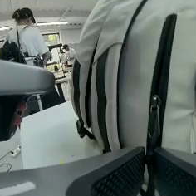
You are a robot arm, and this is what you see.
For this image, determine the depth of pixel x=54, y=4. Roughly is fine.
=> roughly 343 cm
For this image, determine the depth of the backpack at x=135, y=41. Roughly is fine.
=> roughly 12 cm
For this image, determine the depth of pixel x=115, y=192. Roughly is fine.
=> roughly 7 cm
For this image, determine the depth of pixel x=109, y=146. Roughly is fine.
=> roughly 16 cm
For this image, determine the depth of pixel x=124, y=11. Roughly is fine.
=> roughly 15 cm
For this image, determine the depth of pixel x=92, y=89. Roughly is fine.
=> roughly 19 cm
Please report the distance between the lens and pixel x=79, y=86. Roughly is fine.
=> roughly 24 cm
